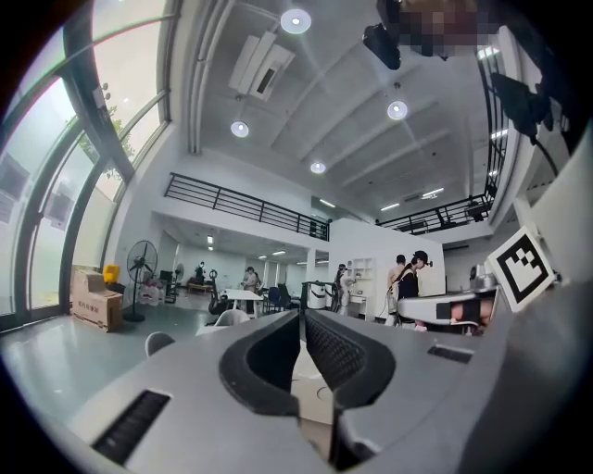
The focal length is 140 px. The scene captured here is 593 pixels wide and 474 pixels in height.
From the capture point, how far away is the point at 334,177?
19.724 ft

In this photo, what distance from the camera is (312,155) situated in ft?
16.488

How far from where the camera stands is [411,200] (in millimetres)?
6188

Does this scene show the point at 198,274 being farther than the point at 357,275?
Yes

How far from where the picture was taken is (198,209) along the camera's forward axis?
3.303m

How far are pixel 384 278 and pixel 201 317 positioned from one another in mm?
4847

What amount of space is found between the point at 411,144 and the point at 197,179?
7.329 m

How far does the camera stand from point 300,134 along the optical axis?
4200 millimetres

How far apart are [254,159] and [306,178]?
7.184ft

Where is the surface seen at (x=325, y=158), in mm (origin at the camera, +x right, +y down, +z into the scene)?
(1075, -3258, 5128)

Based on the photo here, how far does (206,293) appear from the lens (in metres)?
5.607

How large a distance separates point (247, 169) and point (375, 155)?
15.815ft

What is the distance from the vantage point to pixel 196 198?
135.57 inches

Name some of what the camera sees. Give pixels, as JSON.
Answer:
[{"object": "ceiling lights", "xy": [296, 19]}]

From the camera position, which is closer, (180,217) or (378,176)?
(180,217)

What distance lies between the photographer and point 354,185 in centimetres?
621.5

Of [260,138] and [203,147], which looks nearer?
[203,147]

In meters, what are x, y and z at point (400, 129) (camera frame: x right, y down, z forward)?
(3.391, -3.687, 3.311)
